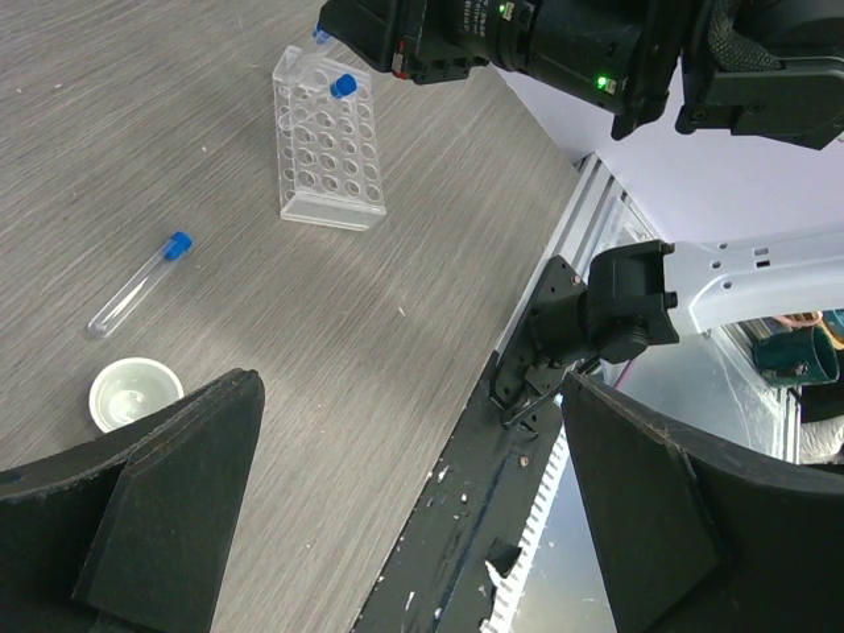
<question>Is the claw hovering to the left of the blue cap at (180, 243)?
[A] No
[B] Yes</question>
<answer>[A]</answer>
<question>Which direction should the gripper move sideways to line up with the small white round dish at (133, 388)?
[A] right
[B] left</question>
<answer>[B]</answer>
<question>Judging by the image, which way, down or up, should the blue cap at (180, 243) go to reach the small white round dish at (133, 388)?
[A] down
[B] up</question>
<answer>[A]</answer>
